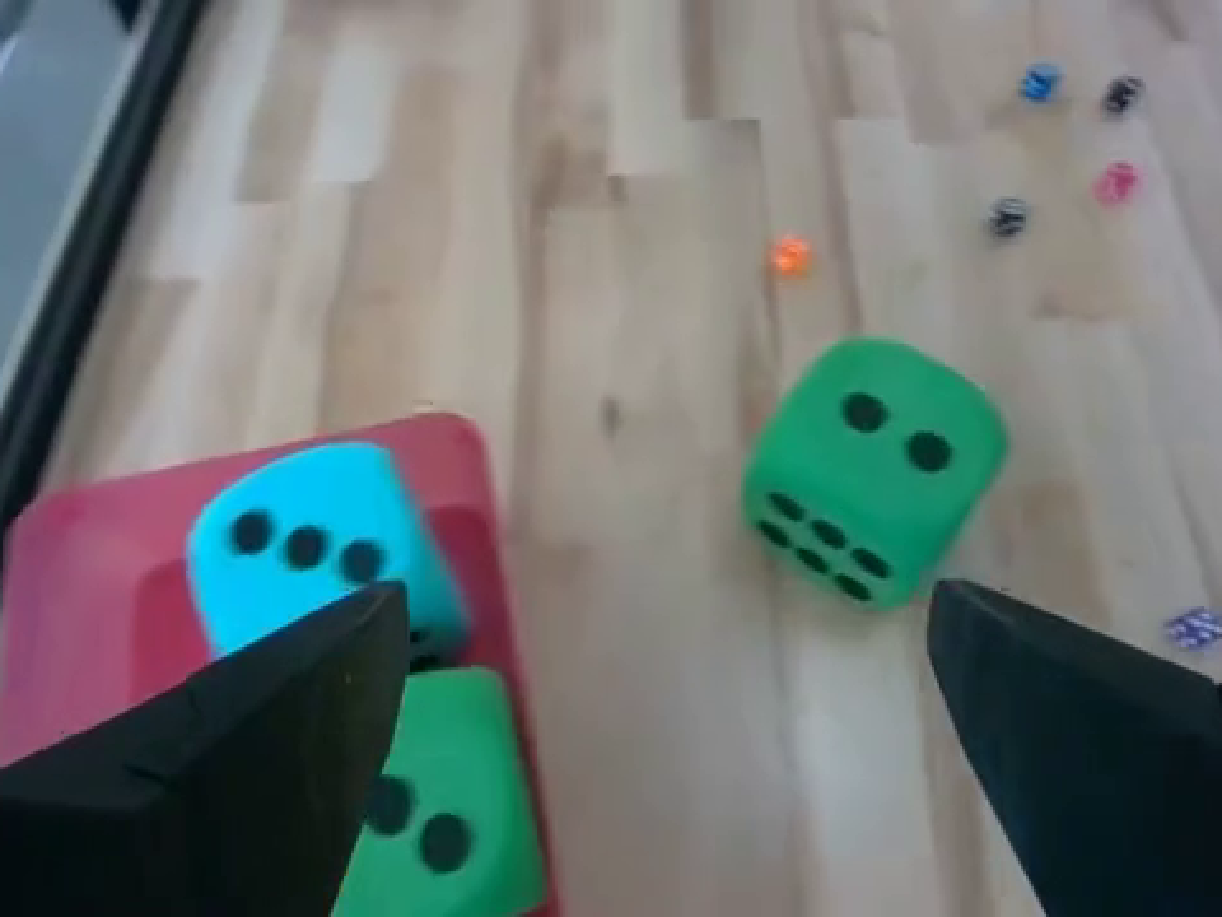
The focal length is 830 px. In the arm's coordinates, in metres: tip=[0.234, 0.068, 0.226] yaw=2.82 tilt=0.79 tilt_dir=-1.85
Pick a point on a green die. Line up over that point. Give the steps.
Green die: at (879, 454)
Spot straight below the gripper: (658, 775)
Gap right in the image ≈ 0.083 m
Gap up in the image ≈ 0.102 m
Image right, in the arm's axes = (cos(yaw), sin(yaw)) = (cos(2.82), sin(2.82)) = (-0.949, 0.316)
Image up, in the arm's axes = (-sin(yaw), cos(yaw)) = (-0.316, -0.949)
Move = gap right · image right + gap up · image up = 0.083 · (-0.949, 0.316) + 0.102 · (-0.316, -0.949) = (-0.111, -0.071) m
Goal = tip + move = (0.234, 0.068) + (-0.111, -0.071) = (0.123, -0.003) m
Distance to move = √((-0.111)² + (-0.071)²) = 0.132 m
Already lined up (within 0.02 m)? 0.132 ≥ 0.02, so no
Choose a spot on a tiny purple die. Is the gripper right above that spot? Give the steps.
Tiny purple die: at (1195, 627)
Spot straight below the gripper: (658, 775)
Gap right in the image ≈ 0.227 m
Gap up in the image ≈ 0.055 m
Image right, in the arm's axes = (cos(yaw), sin(yaw)) = (cos(2.82), sin(2.82)) = (-0.949, 0.316)
Image up, in the arm's axes = (-sin(yaw), cos(yaw)) = (-0.316, -0.949)
Move = gap right · image right + gap up · image up = 0.227 · (-0.949, 0.316) + 0.055 · (-0.316, -0.949) = (-0.233, 0.020) m
Goal = tip + move = (0.234, 0.068) + (-0.233, 0.020) = (0.001, 0.088) m
Distance to move = √((-0.233)² + 0.020²) = 0.234 m
Lined up (within 0.02 m)? 0.234 ≥ 0.02, so no
